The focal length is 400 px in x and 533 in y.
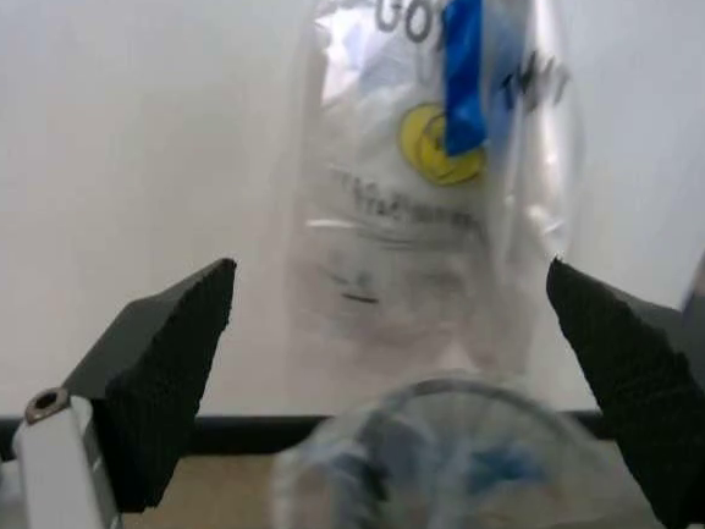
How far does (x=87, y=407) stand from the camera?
7.0 centimetres

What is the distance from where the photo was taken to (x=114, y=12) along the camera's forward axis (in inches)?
14.30

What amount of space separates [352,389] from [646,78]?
0.50 meters

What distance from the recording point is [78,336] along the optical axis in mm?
455

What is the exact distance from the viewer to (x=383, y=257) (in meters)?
0.42

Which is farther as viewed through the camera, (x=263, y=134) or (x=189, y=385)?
(x=263, y=134)

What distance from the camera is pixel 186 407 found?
3.75 inches

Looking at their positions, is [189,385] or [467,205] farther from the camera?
[467,205]

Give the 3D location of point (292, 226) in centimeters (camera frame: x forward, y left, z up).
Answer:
(46.5, 6.9, 3.3)

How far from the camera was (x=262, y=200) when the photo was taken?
449mm

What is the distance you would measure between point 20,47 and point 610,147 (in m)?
0.67

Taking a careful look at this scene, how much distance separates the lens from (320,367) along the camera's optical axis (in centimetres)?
54.4

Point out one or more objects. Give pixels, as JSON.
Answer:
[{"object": "bagged bin", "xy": [457, 467]}]

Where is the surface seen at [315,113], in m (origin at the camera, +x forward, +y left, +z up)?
(0.392, 0.035, 0.111)

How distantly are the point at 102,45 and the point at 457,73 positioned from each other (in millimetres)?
341

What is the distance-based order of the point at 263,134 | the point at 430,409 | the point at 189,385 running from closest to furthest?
1. the point at 189,385
2. the point at 430,409
3. the point at 263,134

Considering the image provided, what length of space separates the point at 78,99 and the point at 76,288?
156 mm

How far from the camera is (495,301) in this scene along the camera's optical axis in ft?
1.42
